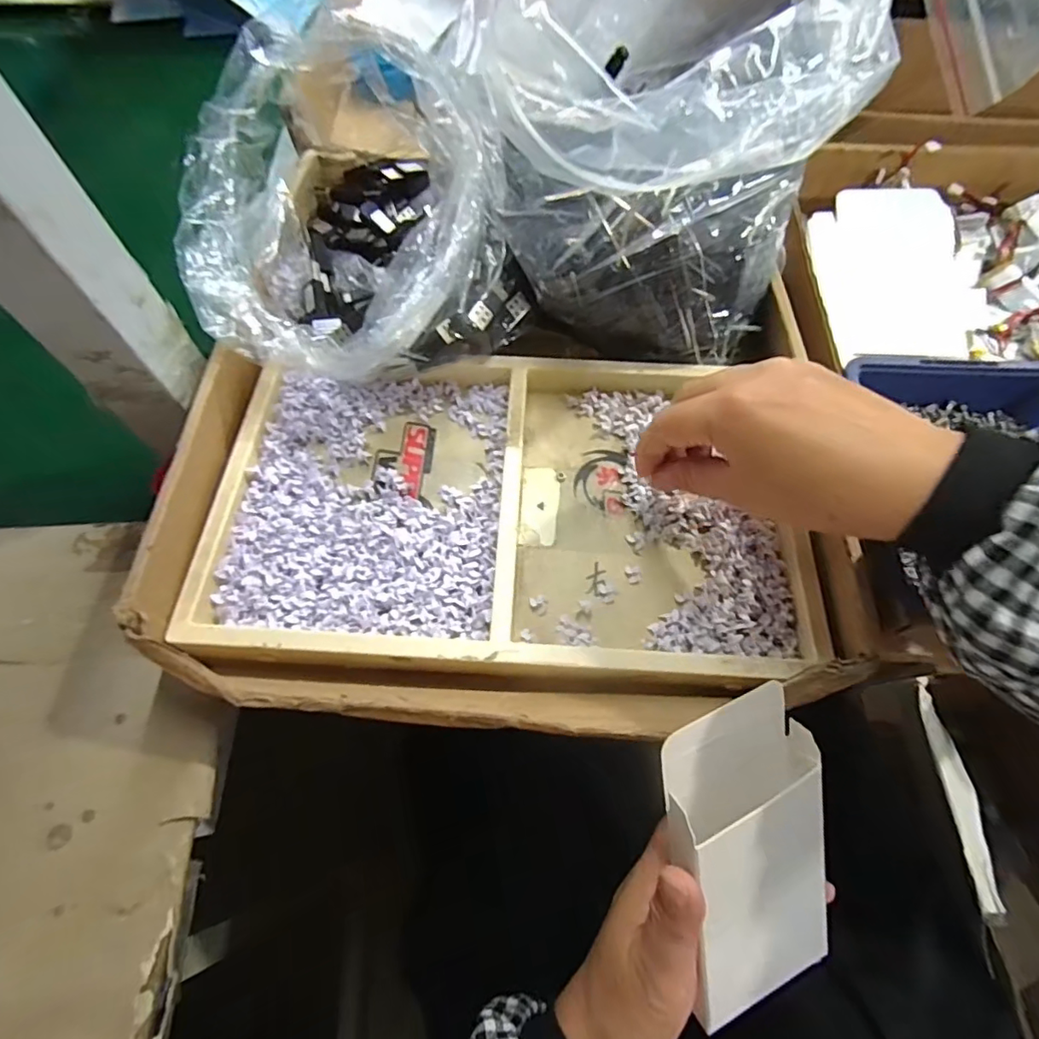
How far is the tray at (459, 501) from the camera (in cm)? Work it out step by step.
Edge pixels: (174, 602), (829, 632)
True size ≈ 37.6 cm
Size in the image = √((829 − 174)² + (632 − 602)²) = 656 px
Focal length ≈ 540 px
Depth = focal length × true size / size in the image = 540 × 37.6 / 656 = 31.0 cm
